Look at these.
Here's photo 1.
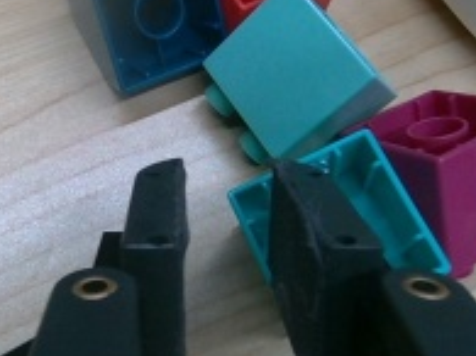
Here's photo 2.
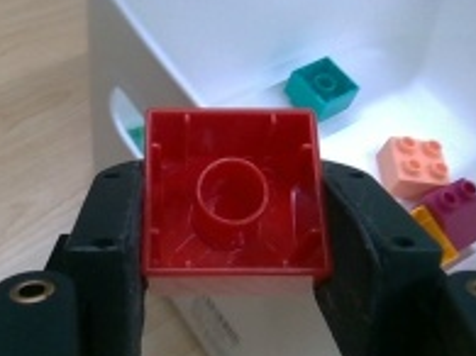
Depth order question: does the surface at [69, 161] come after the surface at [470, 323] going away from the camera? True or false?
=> True
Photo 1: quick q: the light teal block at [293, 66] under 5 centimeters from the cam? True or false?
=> False
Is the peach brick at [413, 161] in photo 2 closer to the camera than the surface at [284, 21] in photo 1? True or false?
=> False
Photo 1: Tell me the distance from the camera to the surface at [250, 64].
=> 12.6 centimeters
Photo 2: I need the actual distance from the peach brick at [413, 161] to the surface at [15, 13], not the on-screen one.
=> 27.1 centimeters
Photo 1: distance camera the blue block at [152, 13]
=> 12.8 centimeters
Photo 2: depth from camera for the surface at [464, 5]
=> 34.3 centimeters
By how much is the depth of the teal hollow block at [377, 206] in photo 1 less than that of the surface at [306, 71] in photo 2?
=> 23.3 centimeters
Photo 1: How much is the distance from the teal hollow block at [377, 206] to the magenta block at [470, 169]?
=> 2.6 centimeters
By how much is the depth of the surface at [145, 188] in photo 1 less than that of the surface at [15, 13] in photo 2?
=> 25.4 centimeters
